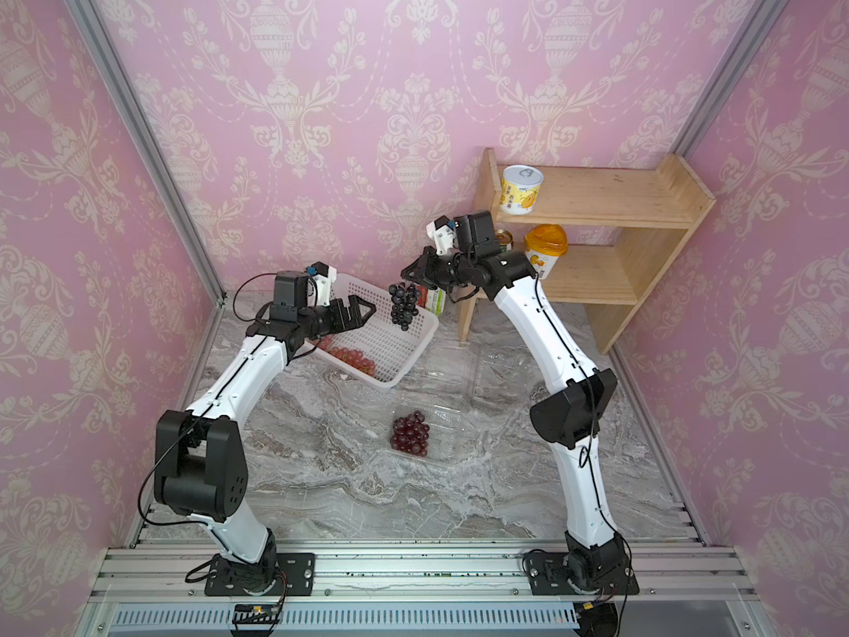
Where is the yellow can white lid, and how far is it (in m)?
(520, 185), 0.728 m
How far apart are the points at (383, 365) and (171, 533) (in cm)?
59.4
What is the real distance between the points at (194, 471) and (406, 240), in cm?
81.2
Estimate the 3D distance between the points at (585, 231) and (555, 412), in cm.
71.8
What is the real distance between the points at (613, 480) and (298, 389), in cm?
76.5
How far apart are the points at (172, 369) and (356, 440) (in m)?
0.519
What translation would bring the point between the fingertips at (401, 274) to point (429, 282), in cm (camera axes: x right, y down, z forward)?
4.9, 2.8, -8.3
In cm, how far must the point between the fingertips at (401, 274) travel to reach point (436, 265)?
11.1
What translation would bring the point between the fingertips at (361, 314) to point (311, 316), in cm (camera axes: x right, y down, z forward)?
-8.5, 0.9, -12.7
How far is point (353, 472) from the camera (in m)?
0.884
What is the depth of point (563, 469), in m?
0.640
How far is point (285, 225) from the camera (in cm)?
107.6
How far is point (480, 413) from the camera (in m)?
0.971
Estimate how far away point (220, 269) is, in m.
1.200
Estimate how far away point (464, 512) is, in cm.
82.9
